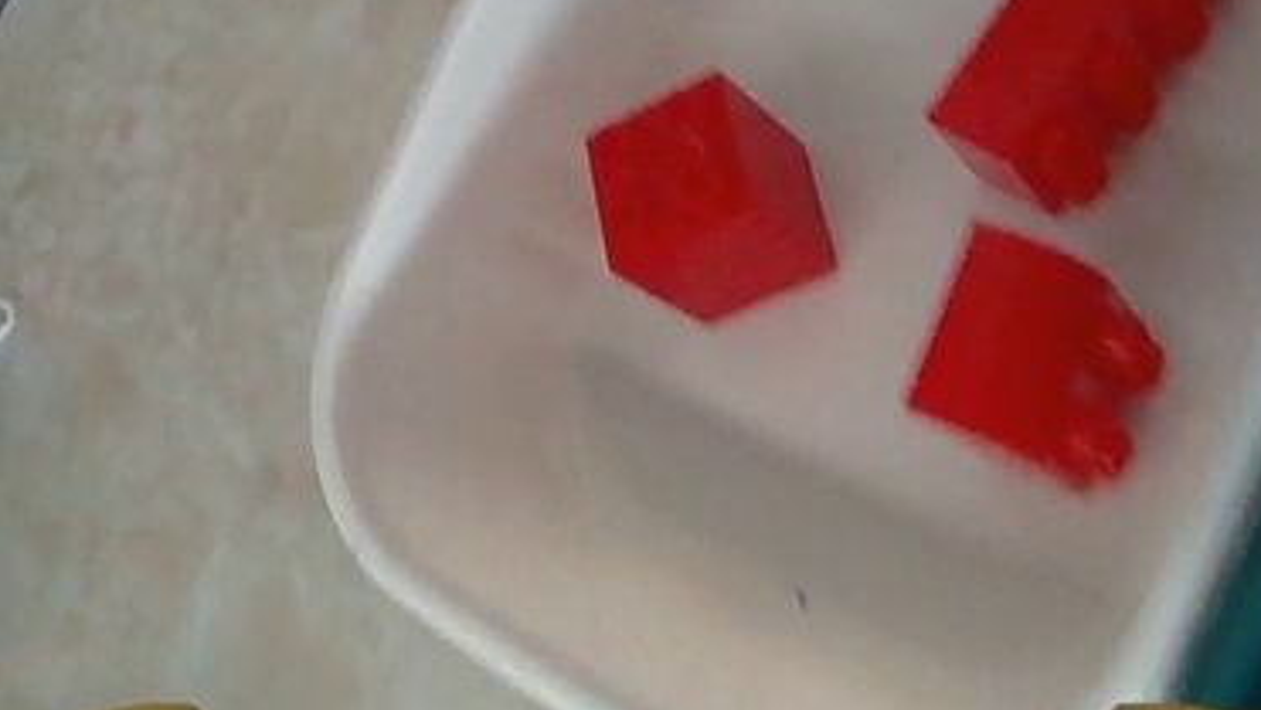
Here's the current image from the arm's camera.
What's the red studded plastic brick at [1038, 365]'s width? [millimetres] 30 mm wide.
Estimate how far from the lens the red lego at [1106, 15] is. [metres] Maybe 0.224 m.
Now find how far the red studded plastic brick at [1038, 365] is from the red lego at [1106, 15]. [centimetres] Roughly 6.5 cm in a straight line.
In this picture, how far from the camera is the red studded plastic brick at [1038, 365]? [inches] About 7.9 in from the camera.
